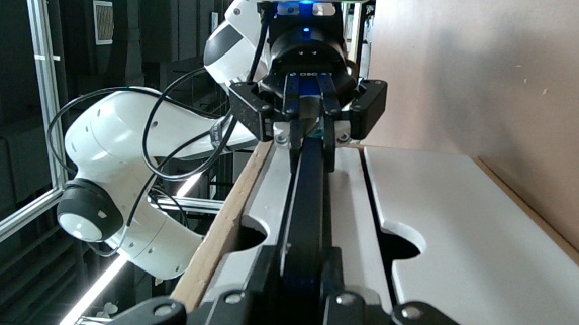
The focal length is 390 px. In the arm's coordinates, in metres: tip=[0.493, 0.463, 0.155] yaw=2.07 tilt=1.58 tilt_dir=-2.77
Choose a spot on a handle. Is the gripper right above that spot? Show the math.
Handle: pixel (306, 197)
Spot straight below the gripper: (452, 281)
Error right in the picture ≈ 0.027 m, after correcting for the viewing angle (in raw pixels, the point is left of the landing spot)
Error up in the picture ≈ 0.018 m
Picture right, in the arm's axes = (cos(yaw), sin(yaw)) = (cos(2.07), sin(2.07)) = (-0.479, 0.878)
Picture up, in the arm's axes = (-sin(yaw), cos(yaw)) = (-0.878, -0.479)
Move = error right * picture right + error up * picture up = 0.027 * (-0.479, 0.878) + 0.018 * (-0.878, -0.479) = (-0.029, 0.015) m
Goal = tip + move = (0.493, 0.463) + (-0.029, 0.015) = (0.464, 0.478) m
Length of the move = sqrt((-0.029)^2 + 0.015^2) = 0.033 m
Lined up (within 0.02 m)? 0.033 >= 0.02, so no
